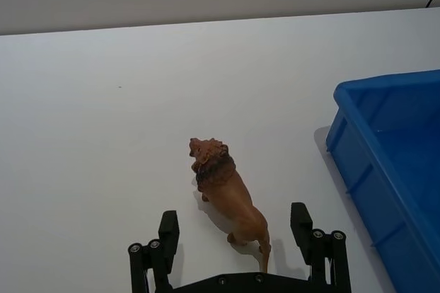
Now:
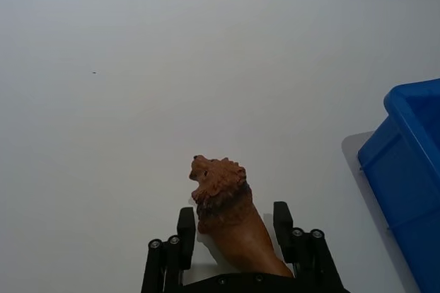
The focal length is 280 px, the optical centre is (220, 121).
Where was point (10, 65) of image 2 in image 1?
[56, 83]
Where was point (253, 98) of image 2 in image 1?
[244, 102]
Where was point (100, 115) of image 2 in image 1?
[125, 117]
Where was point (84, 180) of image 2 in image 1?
[114, 163]
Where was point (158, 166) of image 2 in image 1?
[170, 152]
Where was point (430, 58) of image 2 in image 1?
[391, 67]
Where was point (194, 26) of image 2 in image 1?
[197, 49]
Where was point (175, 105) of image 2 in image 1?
[182, 109]
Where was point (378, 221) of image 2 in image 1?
[341, 190]
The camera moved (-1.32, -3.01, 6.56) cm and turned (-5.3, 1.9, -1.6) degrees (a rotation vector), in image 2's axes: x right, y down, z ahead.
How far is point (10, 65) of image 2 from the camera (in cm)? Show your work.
In image 1: (56, 83)
Lens distortion: small
Corrected for the turn = (56, 83) rotated by (5.3, -1.9, 1.6) degrees = (42, 50)
Shift in x = 42 − 10 = 32 px
Pixels from centre = 42 − 220 = -178 px
Depth = (focal length × move right − pixels from centre × move ahead) / shift = (280 × (-1.32) − (-178) × 6.56) / 32 = (-369.6 − (-1167.68)) / 32 = 798.08 / 32 = 24.9 cm
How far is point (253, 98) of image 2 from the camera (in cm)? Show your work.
In image 1: (244, 102)
Lens distortion: small
Corrected for the turn = (244, 102) rotated by (5.3, -1.9, 1.6) degrees = (236, 76)
Shift in y = 76 − 98 = -22 px
Pixels from centre = 76 − 121 = -45 px
Depth = (focal length × move down − pixels from centre × move ahead) / shift = (280 × (-3.01) − (-45) × 6.56) / (-22) = (-842.8 − (-295.2)) / (-22) = -547.6 / (-22) = 24.9 cm
